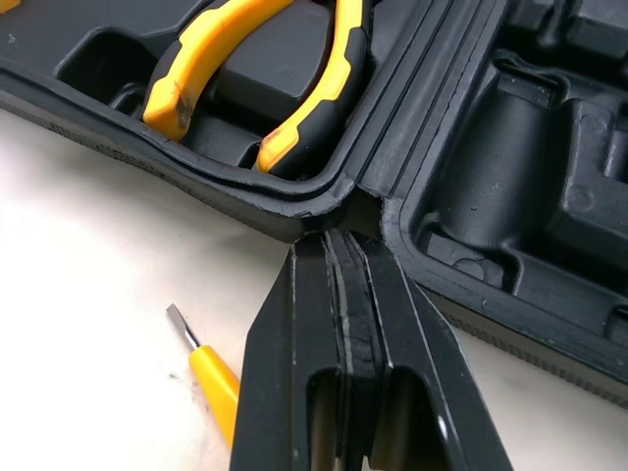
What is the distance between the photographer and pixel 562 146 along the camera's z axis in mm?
113

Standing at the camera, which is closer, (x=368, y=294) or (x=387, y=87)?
(x=368, y=294)

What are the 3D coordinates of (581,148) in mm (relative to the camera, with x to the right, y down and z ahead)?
(80, -25, 113)

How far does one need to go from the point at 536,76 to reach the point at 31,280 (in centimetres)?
17.9

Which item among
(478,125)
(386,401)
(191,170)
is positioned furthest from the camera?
(478,125)

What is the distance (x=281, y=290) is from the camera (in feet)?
0.219

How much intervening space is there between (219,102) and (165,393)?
0.085 m

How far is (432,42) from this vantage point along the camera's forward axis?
0.395 feet

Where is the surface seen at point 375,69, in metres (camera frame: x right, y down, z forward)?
(0.018, -0.049, 0.115)

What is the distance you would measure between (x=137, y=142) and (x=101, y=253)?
1.67 inches

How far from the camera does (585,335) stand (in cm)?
8.2

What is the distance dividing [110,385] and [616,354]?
124 mm

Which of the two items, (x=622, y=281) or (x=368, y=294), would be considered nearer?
(x=368, y=294)

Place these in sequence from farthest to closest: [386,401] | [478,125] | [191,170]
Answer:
1. [478,125]
2. [191,170]
3. [386,401]

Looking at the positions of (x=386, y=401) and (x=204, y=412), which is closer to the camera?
(x=386, y=401)

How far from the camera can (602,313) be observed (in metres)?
0.097

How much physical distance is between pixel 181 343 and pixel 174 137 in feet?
0.191

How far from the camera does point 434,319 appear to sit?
0.062m

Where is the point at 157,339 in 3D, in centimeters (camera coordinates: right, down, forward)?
(-4.5, 3.0, 10.9)

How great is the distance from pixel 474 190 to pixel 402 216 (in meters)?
0.033

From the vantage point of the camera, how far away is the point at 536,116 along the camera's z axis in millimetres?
123

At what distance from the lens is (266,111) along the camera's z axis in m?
0.110

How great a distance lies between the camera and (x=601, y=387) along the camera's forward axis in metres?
0.087
